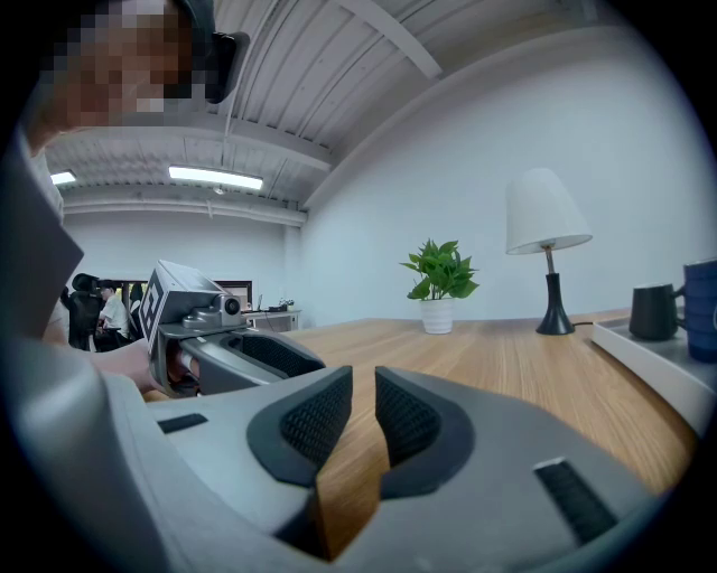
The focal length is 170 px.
Is the spot at 296,231 or the spot at 449,177 the nearer one?
Answer:
The spot at 449,177, by the look of it.
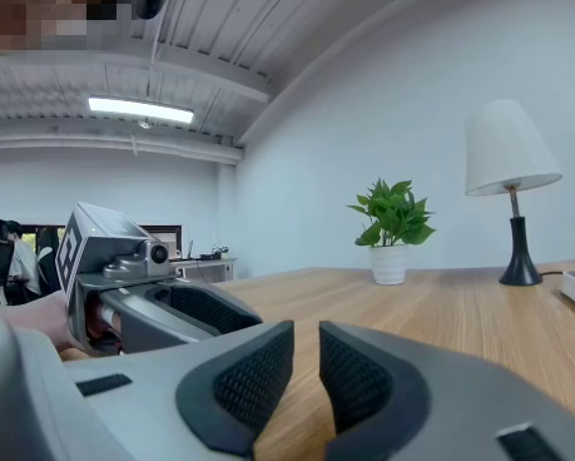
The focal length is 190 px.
Is the spot at 134,193 or the spot at 267,278 the nearer one?
Answer:
The spot at 267,278, by the look of it.
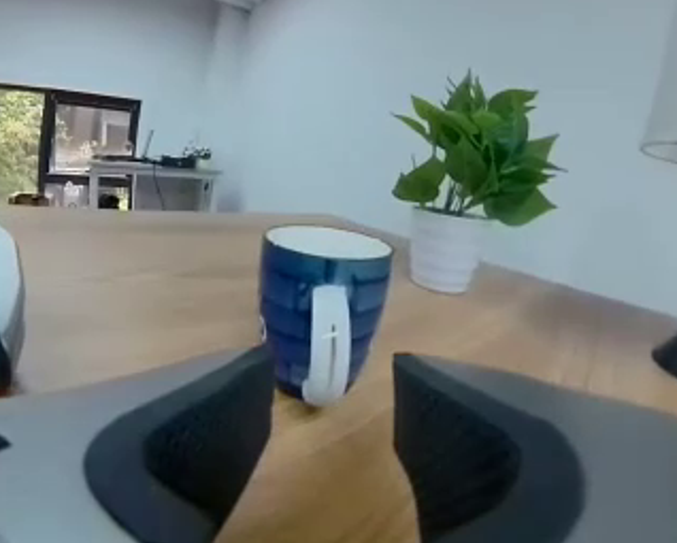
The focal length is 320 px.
Is the spot at 390,224 or the spot at 296,443 the nearer one?
Answer:
The spot at 296,443, by the look of it.
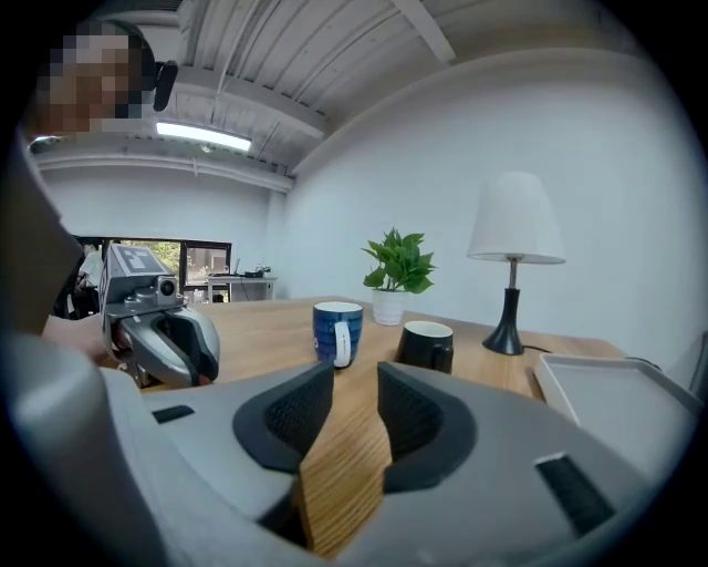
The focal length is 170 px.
Is the spot at 267,222 or the spot at 457,175 the nearer one?
Answer:
The spot at 457,175, by the look of it.
